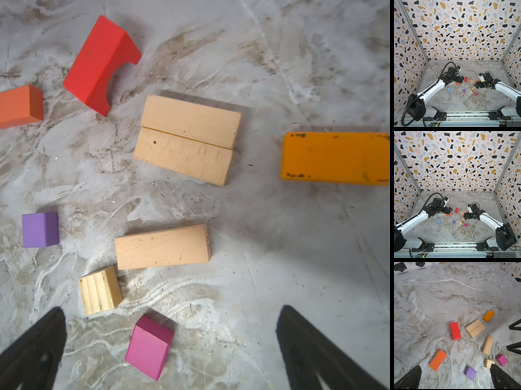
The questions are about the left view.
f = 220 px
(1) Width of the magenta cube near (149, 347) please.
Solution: Probably around 3.1 centimeters.
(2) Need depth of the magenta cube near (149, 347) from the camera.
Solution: The camera is 16.8 centimeters from the magenta cube near (149, 347).
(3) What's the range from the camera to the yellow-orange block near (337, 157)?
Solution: I'd say 13.4 centimeters.
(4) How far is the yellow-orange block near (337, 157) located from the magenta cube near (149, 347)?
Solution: Looks like 18.1 centimeters.
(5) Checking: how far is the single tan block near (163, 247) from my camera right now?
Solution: The camera is 16.7 centimeters from the single tan block near (163, 247).
